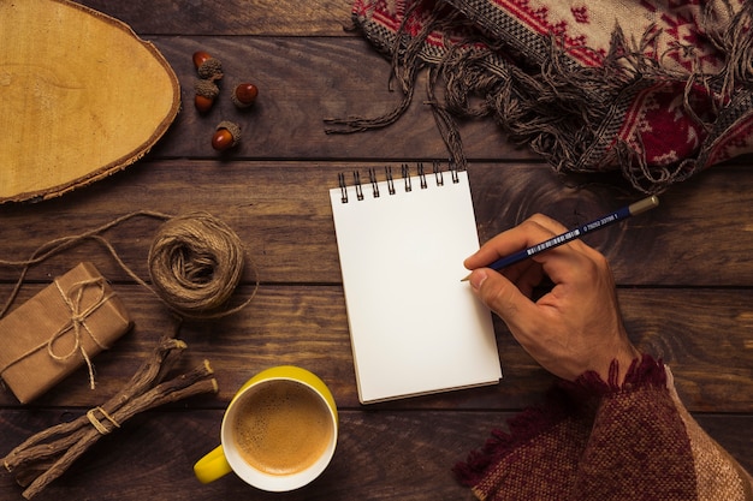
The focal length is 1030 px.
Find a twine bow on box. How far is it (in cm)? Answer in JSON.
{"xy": [79, 321], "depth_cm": 72.8}
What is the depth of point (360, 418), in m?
0.757
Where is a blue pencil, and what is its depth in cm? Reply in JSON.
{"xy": [575, 232], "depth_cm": 69.1}
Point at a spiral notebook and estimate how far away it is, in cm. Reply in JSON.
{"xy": [411, 282], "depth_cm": 75.1}
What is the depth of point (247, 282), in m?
0.758
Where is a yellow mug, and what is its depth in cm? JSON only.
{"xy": [276, 431], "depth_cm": 71.3}
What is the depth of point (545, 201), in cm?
76.5
